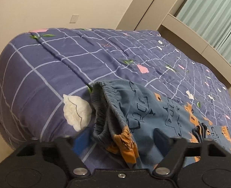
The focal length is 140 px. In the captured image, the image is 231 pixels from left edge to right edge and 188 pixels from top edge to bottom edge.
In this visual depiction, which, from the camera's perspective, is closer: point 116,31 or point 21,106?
point 21,106

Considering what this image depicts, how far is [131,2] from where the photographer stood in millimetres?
1748

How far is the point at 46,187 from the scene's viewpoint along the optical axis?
0.045 meters

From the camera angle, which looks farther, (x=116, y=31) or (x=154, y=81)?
(x=116, y=31)

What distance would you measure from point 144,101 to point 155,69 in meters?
0.241

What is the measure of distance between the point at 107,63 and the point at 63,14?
114.9 cm

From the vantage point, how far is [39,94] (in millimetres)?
160

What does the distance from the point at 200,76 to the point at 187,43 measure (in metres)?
1.152

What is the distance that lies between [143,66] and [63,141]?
342mm

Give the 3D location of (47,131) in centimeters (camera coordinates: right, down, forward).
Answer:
(-7.9, 4.3, 14.6)

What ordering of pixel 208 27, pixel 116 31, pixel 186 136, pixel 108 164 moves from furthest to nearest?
pixel 208 27 > pixel 116 31 > pixel 186 136 > pixel 108 164

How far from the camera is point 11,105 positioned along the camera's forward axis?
167 mm

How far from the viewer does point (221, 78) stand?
1616 millimetres

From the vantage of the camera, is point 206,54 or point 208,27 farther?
point 208,27

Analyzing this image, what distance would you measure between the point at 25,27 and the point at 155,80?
110.0 centimetres

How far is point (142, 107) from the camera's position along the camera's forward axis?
0.647 feet

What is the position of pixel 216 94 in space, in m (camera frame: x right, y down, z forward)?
(0.614, -0.005, 0.693)

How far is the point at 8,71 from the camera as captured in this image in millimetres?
177

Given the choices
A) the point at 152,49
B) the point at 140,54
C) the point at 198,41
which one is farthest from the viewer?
the point at 198,41

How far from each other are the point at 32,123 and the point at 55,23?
4.108ft

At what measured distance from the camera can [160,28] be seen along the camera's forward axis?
1.816 m

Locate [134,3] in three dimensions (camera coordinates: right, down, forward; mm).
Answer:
(263, -1332, 1751)

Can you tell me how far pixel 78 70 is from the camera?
22.1 cm
